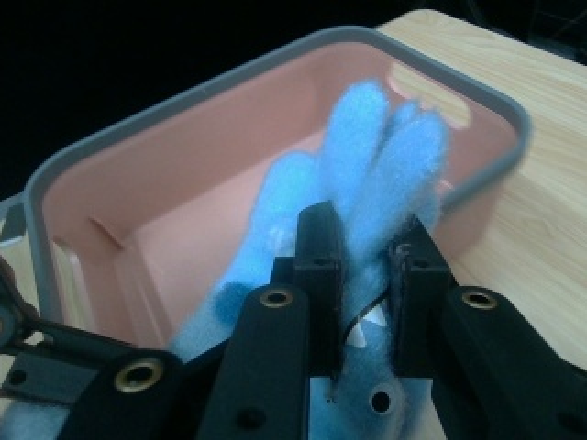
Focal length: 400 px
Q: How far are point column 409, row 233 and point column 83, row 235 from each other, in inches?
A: 10.5 in
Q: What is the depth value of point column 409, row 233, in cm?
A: 8.3 cm
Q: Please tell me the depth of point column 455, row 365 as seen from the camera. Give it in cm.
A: 6.1 cm
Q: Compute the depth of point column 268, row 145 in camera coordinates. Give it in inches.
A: 13.8 in
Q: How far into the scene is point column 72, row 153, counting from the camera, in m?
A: 0.276 m
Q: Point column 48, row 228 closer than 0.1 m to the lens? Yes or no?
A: No
